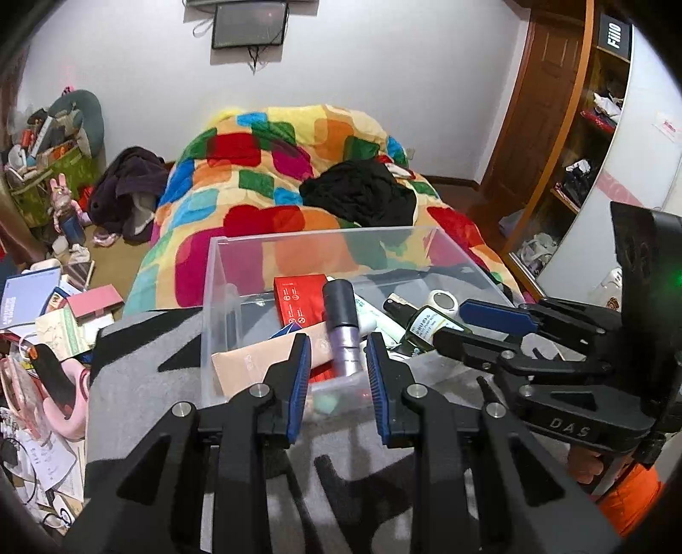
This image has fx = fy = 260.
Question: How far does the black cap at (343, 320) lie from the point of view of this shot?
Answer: about 192 millimeters

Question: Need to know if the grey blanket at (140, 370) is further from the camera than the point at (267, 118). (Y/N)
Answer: N

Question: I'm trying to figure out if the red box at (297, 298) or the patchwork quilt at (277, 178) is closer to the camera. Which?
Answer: the red box

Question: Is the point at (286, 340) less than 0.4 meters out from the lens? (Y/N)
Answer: Y

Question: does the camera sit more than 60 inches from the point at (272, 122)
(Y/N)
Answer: N

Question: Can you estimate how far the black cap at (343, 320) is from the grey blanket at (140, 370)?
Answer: about 196 millimeters

